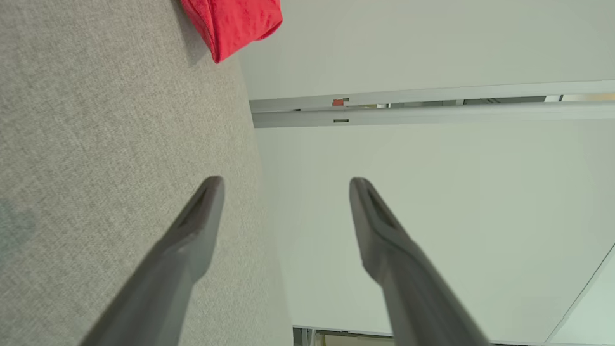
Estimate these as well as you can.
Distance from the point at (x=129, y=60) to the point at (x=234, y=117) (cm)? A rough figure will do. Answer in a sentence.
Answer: The 3D distance between the point at (x=234, y=117) and the point at (x=129, y=60) comes to 15cm.
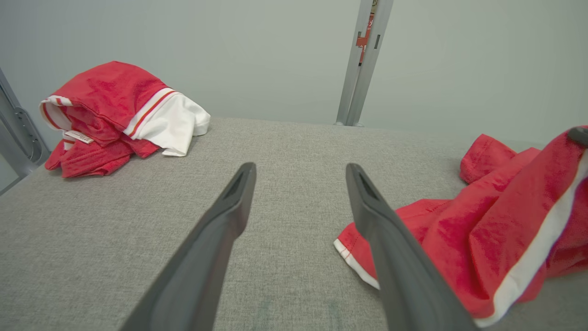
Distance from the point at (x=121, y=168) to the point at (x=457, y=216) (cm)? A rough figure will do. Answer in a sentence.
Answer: The 3D distance between the point at (x=457, y=216) and the point at (x=121, y=168) comes to 36cm.
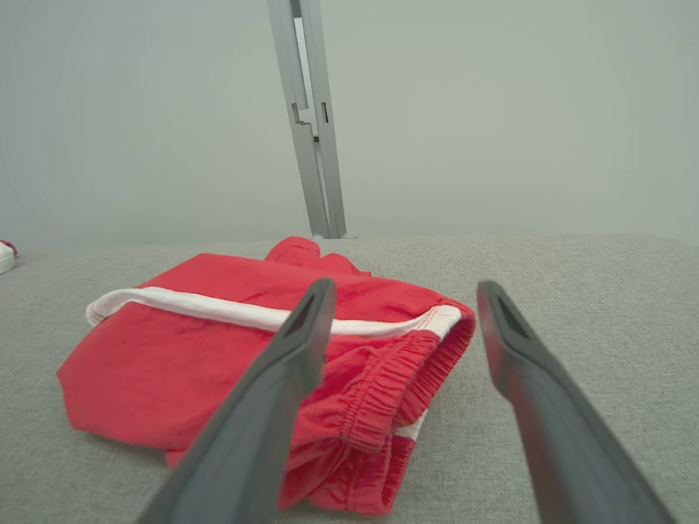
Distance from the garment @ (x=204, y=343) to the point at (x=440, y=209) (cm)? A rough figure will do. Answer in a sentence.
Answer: The 3D distance between the point at (x=440, y=209) and the garment @ (x=204, y=343) comes to 58cm.
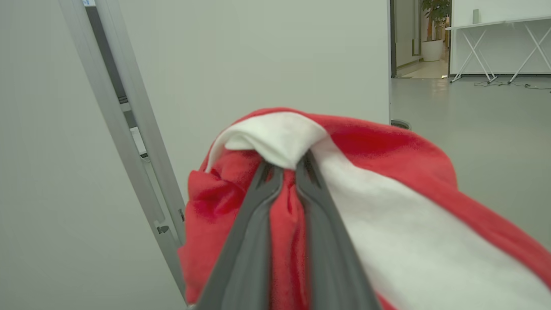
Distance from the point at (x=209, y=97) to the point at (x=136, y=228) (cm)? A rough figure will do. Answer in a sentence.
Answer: The 3D distance between the point at (x=136, y=228) and the point at (x=209, y=97) comes to 32cm.
